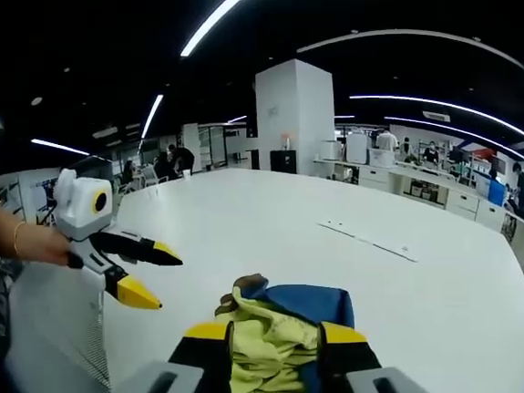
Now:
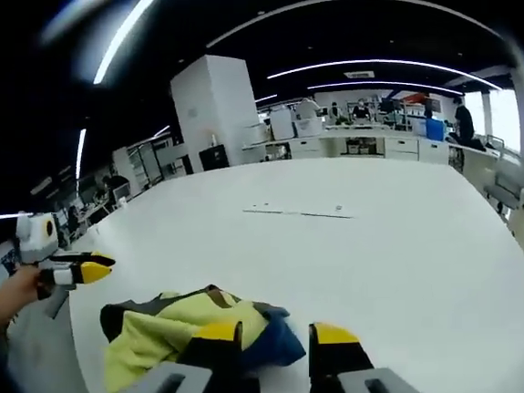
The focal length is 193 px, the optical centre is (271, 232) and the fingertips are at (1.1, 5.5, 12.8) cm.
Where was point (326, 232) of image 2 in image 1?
[388, 268]
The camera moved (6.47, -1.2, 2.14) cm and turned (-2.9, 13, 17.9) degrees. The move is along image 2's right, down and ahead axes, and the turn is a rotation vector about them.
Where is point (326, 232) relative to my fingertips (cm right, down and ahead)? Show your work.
In image 1: (388, 268)
Lens distortion: too large to triangulate
Depth ≈ 35.7 cm
Right of the camera ≈ 10.5 cm
Down from the camera ≈ 0.0 cm
From the fingertips = (right, down, depth) - fingertips = (10.5, 0.0, 35.7) - (1.1, 5.5, 12.8) = (9.4, -5.5, 22.9) cm
If I closed now, would that point be between the fingertips? no
